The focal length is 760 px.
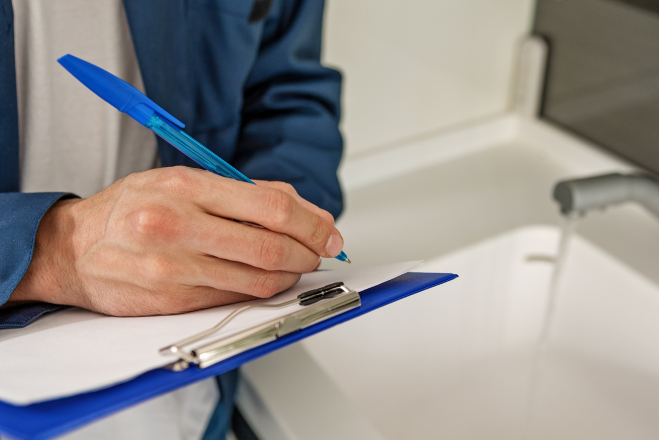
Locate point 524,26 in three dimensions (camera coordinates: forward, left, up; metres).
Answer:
(1.35, -0.35, 0.34)

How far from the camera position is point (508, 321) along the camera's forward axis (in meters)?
1.18

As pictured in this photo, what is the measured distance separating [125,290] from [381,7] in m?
0.76

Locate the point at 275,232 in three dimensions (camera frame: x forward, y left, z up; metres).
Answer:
(0.51, 0.04, -0.01)

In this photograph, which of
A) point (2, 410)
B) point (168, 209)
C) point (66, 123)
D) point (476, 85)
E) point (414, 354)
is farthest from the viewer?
point (476, 85)

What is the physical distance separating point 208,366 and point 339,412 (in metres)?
0.43

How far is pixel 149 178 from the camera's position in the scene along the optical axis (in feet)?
1.72

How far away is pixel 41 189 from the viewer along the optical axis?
2.54 ft

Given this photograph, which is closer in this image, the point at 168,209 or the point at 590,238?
the point at 168,209

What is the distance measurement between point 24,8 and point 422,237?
0.64 metres

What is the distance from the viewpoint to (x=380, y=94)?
123 cm

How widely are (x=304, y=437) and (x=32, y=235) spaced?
382mm

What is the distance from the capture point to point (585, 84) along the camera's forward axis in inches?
50.0

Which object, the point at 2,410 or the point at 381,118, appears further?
the point at 381,118

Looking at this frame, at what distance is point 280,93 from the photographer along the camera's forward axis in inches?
32.9

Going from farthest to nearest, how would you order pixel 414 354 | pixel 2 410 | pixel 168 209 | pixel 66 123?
pixel 414 354 > pixel 66 123 > pixel 168 209 > pixel 2 410

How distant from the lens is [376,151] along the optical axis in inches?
50.7

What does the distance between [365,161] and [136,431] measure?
0.61 metres

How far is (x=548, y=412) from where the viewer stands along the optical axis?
1100 millimetres

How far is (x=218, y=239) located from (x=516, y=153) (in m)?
0.99

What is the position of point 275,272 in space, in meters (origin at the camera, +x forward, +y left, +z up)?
(0.53, 0.04, -0.04)

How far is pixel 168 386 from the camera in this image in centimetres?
41
